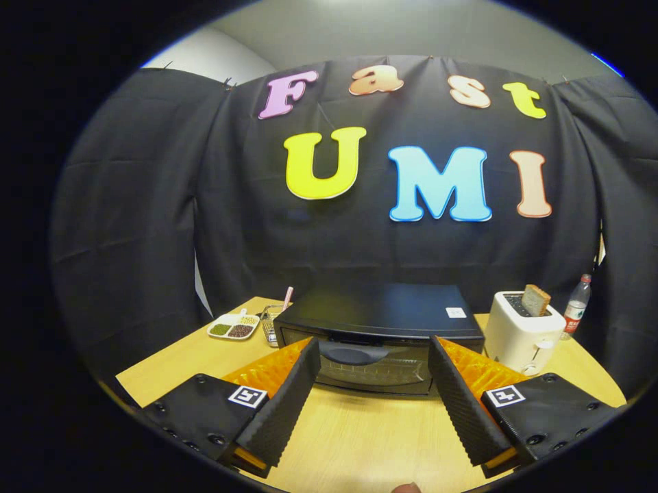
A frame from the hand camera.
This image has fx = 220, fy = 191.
which of the dark handle at (350, 355) and the white divided dish at (234, 326) does the camera see from farther away Answer: white divided dish
Pick the farther one: the black toaster oven at (380, 329) or the spot at pixel (310, 279). Answer: spot at pixel (310, 279)
What's the distance to the spot at pixel (417, 231) from the camera position? Answer in mm. Answer: 749
How far is the white divided dish at (234, 326) located from the dark handle at (350, 355)? Answer in mm. Answer: 467
distance camera the spot at pixel (233, 196)
Answer in mm. Answer: 979
